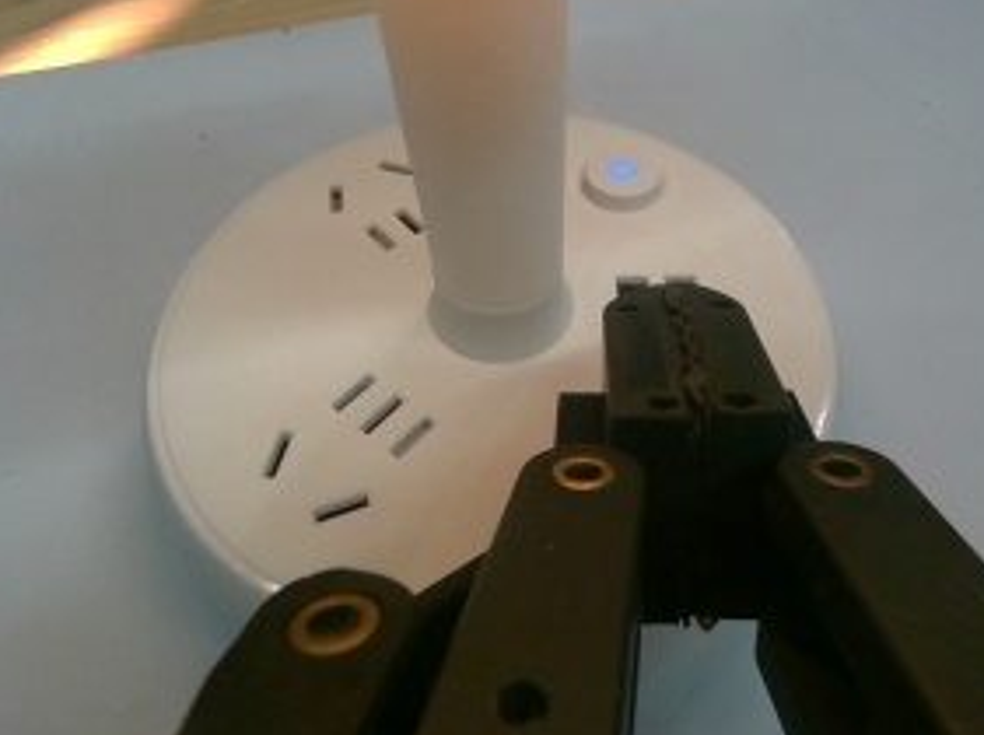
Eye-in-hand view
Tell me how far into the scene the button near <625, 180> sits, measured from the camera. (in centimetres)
14.9

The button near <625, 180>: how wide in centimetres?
1.6

